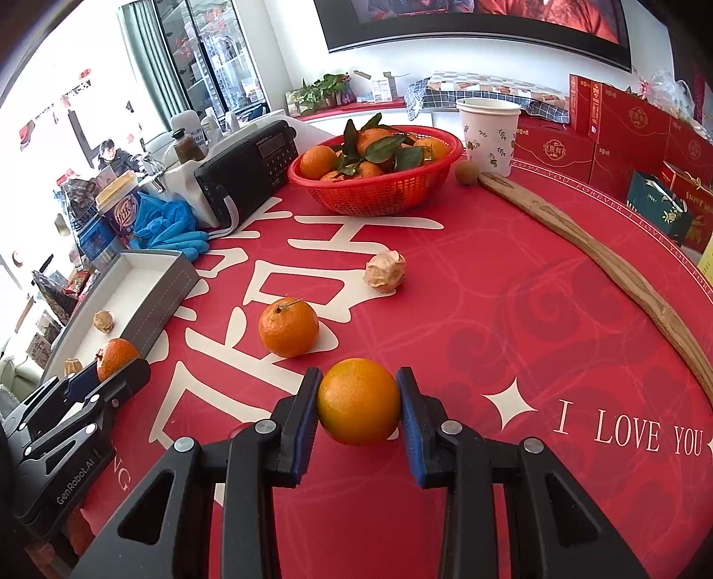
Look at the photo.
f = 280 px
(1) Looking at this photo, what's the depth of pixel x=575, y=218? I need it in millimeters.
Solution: 190 millimeters.
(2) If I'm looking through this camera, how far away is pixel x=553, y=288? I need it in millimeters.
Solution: 150 millimeters.
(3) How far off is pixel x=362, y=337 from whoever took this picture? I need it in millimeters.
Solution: 160 millimeters.
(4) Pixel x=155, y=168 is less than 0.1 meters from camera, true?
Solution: No.
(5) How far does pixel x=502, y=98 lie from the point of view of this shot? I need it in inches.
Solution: 35.2 inches.
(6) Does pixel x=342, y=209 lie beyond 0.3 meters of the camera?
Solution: No.
